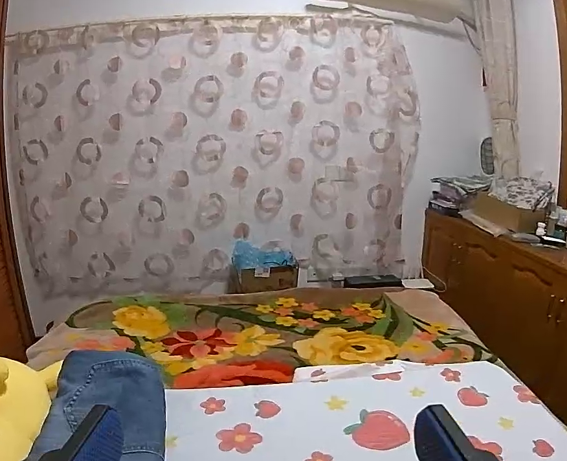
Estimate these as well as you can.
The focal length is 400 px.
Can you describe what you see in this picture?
I see a room with a patterned curtain on the back wall, a colourful flowered blanket, a white surface with strawberry prints in front, blue denim and something yellow at the left, and a wooden cabinet holding assorted items on the right.

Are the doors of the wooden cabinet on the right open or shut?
The cabinet doors are shut.

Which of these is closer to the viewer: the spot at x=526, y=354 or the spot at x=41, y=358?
the spot at x=41, y=358

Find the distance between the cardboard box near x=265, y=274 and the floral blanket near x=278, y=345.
0.83 metres

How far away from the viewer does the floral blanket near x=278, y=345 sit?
1.14 metres

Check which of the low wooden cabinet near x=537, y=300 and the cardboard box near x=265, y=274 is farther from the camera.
the cardboard box

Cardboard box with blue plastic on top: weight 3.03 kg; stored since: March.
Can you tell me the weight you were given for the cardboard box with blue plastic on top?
The weight given for that cardboard box is 3.03 kg.

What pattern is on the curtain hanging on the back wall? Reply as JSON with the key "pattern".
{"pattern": "rings and circles"}

